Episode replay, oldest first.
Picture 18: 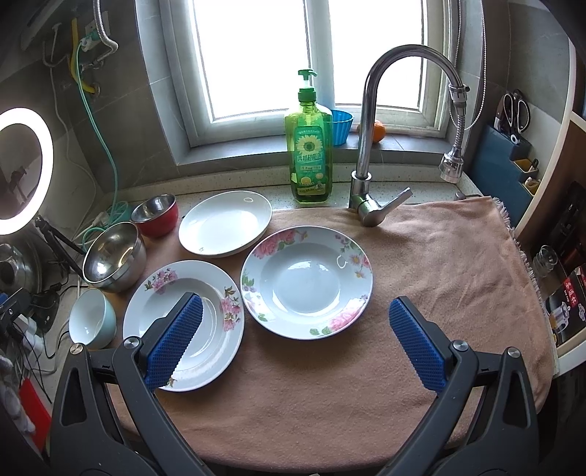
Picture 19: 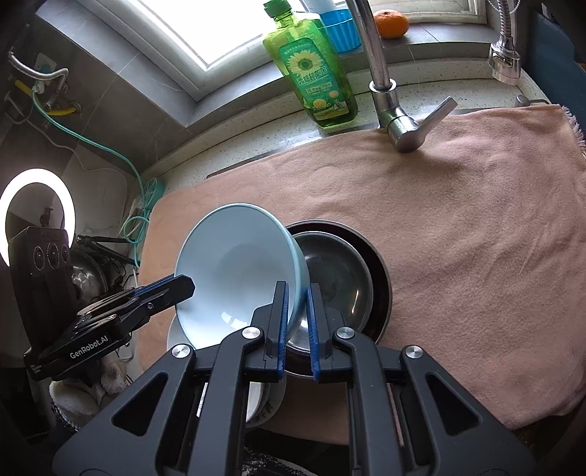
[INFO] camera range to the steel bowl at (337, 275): 7.4in
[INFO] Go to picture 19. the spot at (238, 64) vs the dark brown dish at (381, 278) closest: The dark brown dish at (381, 278)
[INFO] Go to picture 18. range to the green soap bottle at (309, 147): 15.8in
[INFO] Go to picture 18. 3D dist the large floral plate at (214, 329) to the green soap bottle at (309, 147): 13.6in
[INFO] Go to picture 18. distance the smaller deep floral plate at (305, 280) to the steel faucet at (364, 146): 9.1in
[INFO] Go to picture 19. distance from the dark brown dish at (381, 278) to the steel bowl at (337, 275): 1.5in
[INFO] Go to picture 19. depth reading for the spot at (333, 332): 3.2in
